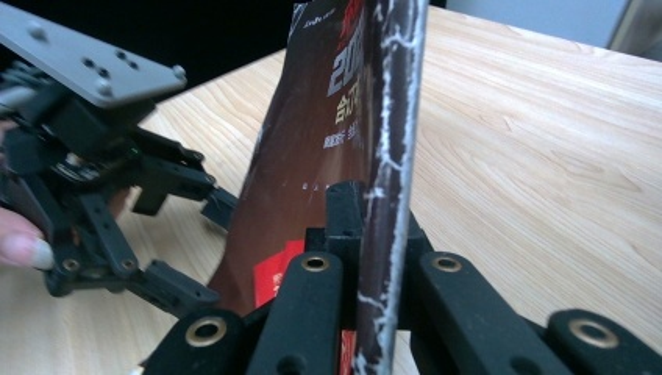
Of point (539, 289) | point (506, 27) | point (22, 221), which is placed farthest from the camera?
point (506, 27)

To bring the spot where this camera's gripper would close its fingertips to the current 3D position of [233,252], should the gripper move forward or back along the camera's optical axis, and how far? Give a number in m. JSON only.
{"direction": "forward", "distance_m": 0.109}

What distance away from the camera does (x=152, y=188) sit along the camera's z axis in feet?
0.732

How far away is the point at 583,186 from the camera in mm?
243

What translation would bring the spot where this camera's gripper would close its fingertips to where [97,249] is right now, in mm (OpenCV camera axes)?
(-120, 23, 48)

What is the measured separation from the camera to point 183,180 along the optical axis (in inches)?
9.13

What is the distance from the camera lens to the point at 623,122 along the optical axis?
28.2 cm

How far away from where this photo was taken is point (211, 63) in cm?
140.4

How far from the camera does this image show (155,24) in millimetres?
1190

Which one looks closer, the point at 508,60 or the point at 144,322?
the point at 144,322

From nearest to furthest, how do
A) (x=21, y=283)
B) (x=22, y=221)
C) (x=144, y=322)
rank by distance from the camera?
(x=22, y=221)
(x=144, y=322)
(x=21, y=283)

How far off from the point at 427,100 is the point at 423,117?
2.9 cm

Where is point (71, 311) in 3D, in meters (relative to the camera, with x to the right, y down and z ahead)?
(-0.176, 0.085, 0.229)

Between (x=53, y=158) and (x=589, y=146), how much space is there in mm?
359

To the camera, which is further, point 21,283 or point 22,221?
point 21,283

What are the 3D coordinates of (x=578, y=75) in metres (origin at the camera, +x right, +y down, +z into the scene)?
(0.249, -0.112, 0.337)

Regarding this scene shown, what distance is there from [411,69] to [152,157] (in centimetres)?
20.8

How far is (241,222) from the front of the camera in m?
0.217

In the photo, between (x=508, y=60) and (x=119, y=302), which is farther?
(x=508, y=60)

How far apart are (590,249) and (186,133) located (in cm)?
36.5

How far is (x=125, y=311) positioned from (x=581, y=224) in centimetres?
30.7

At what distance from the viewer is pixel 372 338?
5.9cm

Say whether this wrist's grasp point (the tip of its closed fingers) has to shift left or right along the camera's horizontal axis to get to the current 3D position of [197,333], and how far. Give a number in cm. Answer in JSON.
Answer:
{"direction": "left", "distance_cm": 3.1}

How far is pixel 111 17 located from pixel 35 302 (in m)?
1.188

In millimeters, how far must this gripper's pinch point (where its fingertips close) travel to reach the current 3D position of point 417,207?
149

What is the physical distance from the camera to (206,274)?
23.6cm

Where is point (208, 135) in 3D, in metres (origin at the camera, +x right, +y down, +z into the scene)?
(-0.127, -0.054, 0.354)
